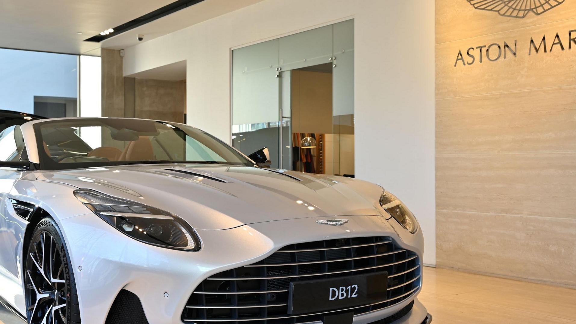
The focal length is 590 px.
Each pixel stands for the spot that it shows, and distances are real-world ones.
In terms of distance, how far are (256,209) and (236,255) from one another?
0.82 feet

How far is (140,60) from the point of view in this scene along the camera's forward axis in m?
10.7

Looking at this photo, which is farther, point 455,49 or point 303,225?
point 455,49

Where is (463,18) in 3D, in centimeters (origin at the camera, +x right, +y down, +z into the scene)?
(149, -122, 505)

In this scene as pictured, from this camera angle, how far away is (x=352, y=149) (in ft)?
20.1

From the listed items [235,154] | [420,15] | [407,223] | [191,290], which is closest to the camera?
[191,290]

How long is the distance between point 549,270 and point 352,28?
3.09 m

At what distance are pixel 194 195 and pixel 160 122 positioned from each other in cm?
133

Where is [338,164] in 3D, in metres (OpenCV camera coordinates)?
(0.55, 0.03, 6.33)

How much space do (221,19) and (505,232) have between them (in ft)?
17.3

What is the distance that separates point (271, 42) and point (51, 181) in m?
5.42

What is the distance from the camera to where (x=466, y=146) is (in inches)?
196

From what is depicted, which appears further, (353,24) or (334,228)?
(353,24)

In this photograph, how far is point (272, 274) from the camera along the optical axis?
185 cm

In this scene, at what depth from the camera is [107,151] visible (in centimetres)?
279

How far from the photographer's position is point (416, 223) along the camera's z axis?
2.50 m

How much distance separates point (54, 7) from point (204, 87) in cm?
233

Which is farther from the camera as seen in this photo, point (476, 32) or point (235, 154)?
point (476, 32)

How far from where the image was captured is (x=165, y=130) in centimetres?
314

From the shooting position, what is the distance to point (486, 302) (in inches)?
144

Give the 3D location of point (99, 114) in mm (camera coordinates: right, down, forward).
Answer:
(-3660, -913, 11262)

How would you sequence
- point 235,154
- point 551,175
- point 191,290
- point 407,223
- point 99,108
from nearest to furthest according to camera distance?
point 191,290
point 407,223
point 235,154
point 551,175
point 99,108

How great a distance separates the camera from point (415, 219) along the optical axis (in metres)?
2.52
